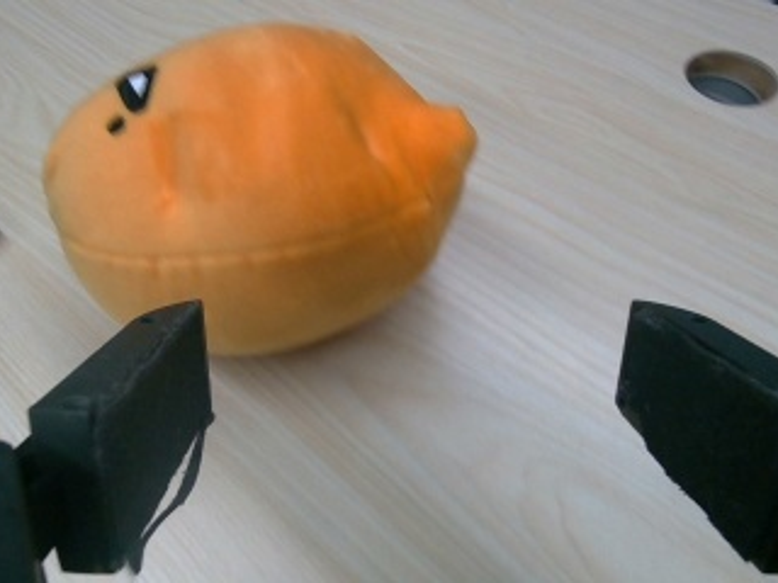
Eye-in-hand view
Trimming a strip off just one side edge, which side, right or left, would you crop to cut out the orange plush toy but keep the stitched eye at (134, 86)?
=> Right.
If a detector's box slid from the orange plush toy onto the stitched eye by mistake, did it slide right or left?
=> Left.
